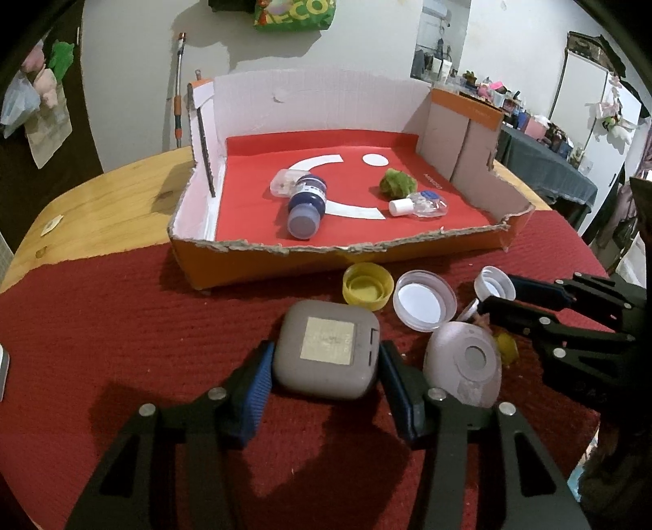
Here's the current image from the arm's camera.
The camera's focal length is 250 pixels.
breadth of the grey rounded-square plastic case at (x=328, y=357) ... 4.6cm
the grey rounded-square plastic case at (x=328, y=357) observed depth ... 10.7cm
